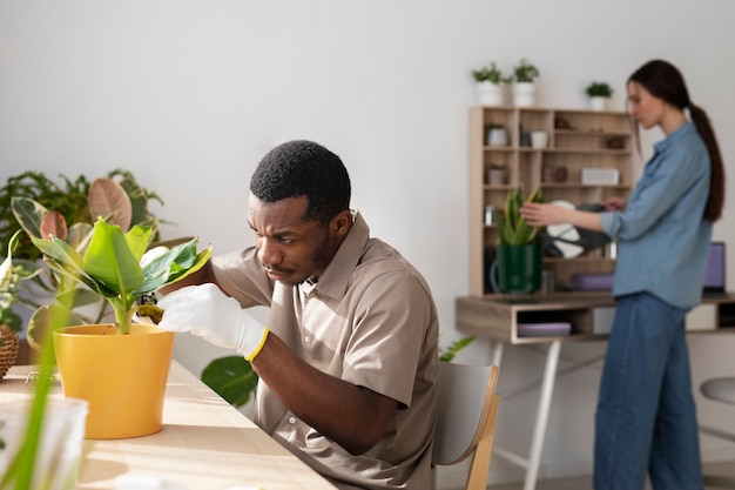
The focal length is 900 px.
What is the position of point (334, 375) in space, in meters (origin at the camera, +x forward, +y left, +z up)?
(1.46, 0.05, -0.21)

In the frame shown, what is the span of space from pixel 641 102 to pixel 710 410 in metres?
1.67

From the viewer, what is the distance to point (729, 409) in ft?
13.5

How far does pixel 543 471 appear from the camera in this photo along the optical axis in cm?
372

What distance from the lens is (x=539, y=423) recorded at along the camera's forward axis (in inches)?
128

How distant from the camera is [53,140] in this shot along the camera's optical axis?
9.82ft

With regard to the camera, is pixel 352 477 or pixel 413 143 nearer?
pixel 352 477

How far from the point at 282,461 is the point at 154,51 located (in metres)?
2.35

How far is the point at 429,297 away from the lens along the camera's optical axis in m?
1.46

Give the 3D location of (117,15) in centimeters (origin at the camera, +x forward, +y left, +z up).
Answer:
(306, 85, 78)

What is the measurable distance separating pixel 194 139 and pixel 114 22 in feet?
1.54

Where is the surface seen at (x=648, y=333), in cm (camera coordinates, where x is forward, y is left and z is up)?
(299, -93, -29)

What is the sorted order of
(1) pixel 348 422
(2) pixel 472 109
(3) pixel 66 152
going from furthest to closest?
(2) pixel 472 109
(3) pixel 66 152
(1) pixel 348 422

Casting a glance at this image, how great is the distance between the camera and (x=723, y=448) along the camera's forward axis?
405 cm

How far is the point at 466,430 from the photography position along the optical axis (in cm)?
146

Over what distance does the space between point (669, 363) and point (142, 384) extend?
239cm

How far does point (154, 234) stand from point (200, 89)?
63 cm

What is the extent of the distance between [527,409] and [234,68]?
5.92 ft

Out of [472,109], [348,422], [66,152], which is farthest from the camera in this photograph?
[472,109]

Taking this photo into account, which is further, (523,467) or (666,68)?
(523,467)

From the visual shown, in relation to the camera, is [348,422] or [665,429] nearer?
[348,422]

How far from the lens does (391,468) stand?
144 centimetres

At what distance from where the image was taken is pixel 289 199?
1430 millimetres
